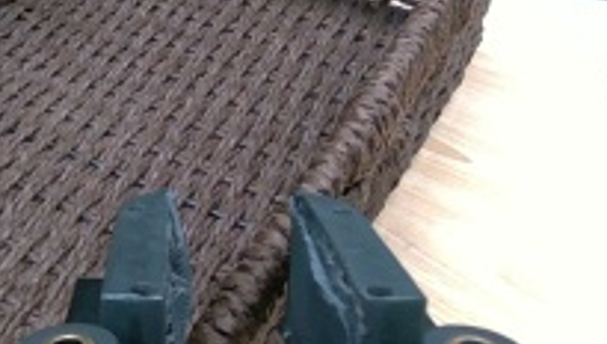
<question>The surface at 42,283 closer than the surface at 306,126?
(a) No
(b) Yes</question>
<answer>b</answer>
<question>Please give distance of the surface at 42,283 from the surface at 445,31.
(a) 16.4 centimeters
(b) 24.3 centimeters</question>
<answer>a</answer>
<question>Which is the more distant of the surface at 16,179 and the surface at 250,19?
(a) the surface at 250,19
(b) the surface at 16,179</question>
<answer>a</answer>
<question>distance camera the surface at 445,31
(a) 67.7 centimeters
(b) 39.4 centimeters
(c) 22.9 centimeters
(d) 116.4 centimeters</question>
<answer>c</answer>
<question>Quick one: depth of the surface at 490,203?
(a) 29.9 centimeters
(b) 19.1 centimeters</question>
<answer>a</answer>
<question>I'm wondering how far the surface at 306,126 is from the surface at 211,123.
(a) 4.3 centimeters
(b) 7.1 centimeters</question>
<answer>a</answer>
